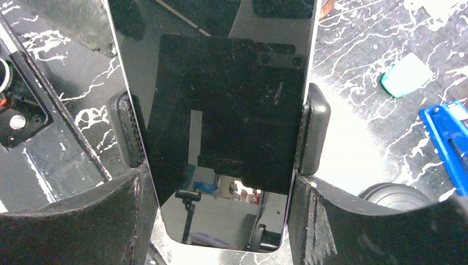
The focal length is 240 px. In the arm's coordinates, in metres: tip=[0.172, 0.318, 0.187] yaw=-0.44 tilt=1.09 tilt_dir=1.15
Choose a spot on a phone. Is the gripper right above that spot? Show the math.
Phone: at (217, 77)
Going straight down, the gripper lands at: (221, 163)
Offset right in the picture ≈ 0.003 m
Offset up in the picture ≈ 0.024 m
Picture right, in the arm's axes = (cos(yaw), sin(yaw)) = (cos(-0.44), sin(-0.44)) = (0.905, -0.426)
Picture up, in the arm's axes = (-sin(yaw), cos(yaw)) = (0.426, 0.905)
Move = offset right × picture right + offset up × picture up = 0.003 × (0.905, -0.426) + 0.024 × (0.426, 0.905) = (0.013, 0.020) m
Goal = tip + move = (0.172, 0.318) + (0.013, 0.020) = (0.185, 0.338) m
Distance to move = √(0.013² + 0.020²) = 0.024 m
Lined up (within 0.02 m)? 0.024 ≥ 0.02, so no
